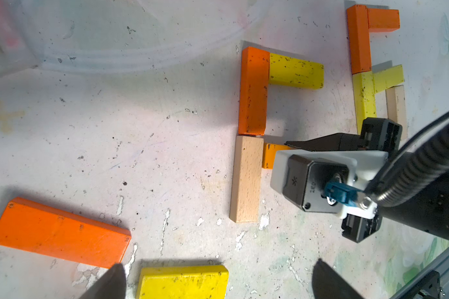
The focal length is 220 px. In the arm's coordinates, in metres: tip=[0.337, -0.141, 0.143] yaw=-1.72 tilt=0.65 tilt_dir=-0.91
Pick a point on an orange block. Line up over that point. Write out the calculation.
Orange block: pixel (34, 228)
Going straight down, the gripper lands at: (157, 196)
Gap right in the image ≈ -0.090 m
Gap up in the image ≈ -0.008 m
Image right, in the arm's axes = (cos(yaw), sin(yaw)) = (cos(-1.72), sin(-1.72)) = (-0.149, -0.989)
Image up, in the arm's axes = (-sin(yaw), cos(yaw)) = (0.989, -0.149)
Move = gap right × image right + gap up × image up = -0.090 × (-0.149, -0.989) + (-0.008) × (0.989, -0.149) = (0.005, 0.090) m
Target = tip + move = (0.337, -0.141) + (0.005, 0.090) = (0.342, -0.051) m
Length of the move = √(0.005² + 0.090²) = 0.090 m
Lined up before moving (within 0.02 m)? 0.090 ≥ 0.02, so no
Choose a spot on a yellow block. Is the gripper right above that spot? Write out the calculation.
Yellow block: pixel (170, 286)
Going straight down, the gripper lands at: (157, 196)
Gap right in the image ≈ 0.010 m
Gap up in the image ≈ -0.078 m
Image right, in the arm's axes = (cos(yaw), sin(yaw)) = (cos(-1.72), sin(-1.72)) = (-0.149, -0.989)
Image up, in the arm's axes = (-sin(yaw), cos(yaw)) = (0.989, -0.149)
Move = gap right × image right + gap up × image up = 0.010 × (-0.149, -0.989) + (-0.078) × (0.989, -0.149) = (-0.079, 0.002) m
Target = tip + move = (0.337, -0.141) + (-0.079, 0.002) = (0.258, -0.139) m
Length of the move = √((-0.079)² + 0.002²) = 0.079 m
Lined up (within 0.02 m)? 0.079 ≥ 0.02, so no
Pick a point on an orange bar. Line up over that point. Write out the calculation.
Orange bar: pixel (356, 12)
Going straight down, the gripper lands at: (157, 196)
Gap right in the image ≈ 0.277 m
Gap up in the image ≈ 0.220 m
Image right, in the arm's axes = (cos(yaw), sin(yaw)) = (cos(-1.72), sin(-1.72)) = (-0.149, -0.989)
Image up, in the arm's axes = (-sin(yaw), cos(yaw)) = (0.989, -0.149)
Move = gap right × image right + gap up × image up = 0.277 × (-0.149, -0.989) + 0.220 × (0.989, -0.149) = (0.176, -0.307) m
Target = tip + move = (0.337, -0.141) + (0.176, -0.307) = (0.513, -0.448) m
Length of the move = √(0.176² + (-0.307)²) = 0.354 m
Lined up before moving (within 0.02 m)? 0.354 ≥ 0.02, so no
